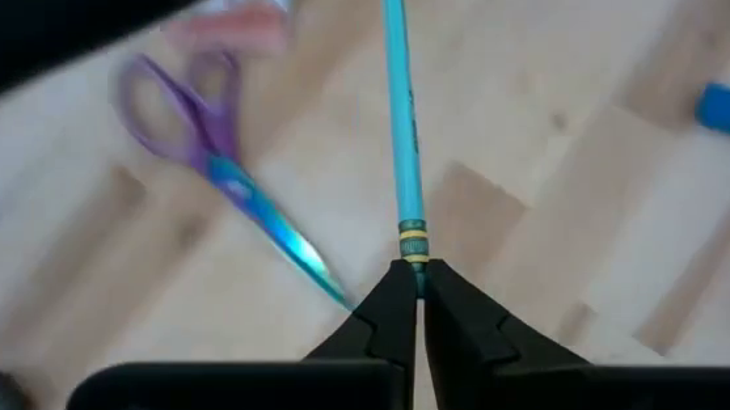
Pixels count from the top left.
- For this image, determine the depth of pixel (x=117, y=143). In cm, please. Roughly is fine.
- 27cm
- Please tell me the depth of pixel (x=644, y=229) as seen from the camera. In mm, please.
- 199mm
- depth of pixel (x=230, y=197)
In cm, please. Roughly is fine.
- 24cm
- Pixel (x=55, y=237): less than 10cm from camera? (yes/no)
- no
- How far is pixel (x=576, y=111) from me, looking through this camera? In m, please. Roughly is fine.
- 0.22m
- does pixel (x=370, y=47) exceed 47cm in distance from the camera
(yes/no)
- no
